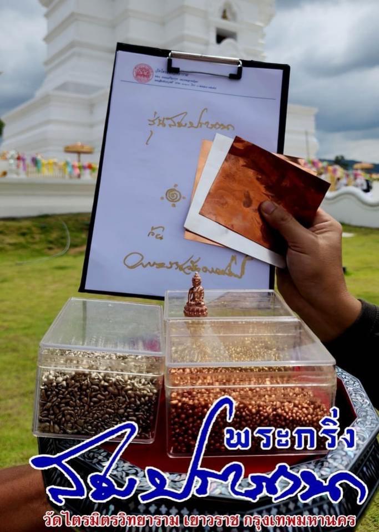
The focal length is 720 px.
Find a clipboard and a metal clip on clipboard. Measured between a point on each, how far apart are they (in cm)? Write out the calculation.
Clipboard: pixel (115, 178), depth ≈ 82.6 cm
Metal clip on clipboard: pixel (205, 60), depth ≈ 82.5 cm
Difference across the image ≈ 17.1 cm
Depth difference = 82.6 - 82.5 = 0.1 cm
Distance = sqrt(difference across the image^2 + depth difference^2) = sqrt(17.1^2 + 0.1^2) = 17.1 cm
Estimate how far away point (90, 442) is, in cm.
65.6
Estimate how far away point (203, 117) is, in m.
0.83
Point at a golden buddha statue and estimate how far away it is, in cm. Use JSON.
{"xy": [196, 299], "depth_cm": 75.0}
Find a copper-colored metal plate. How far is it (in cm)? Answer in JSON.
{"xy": [258, 187], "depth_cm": 80.2}
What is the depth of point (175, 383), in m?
0.64
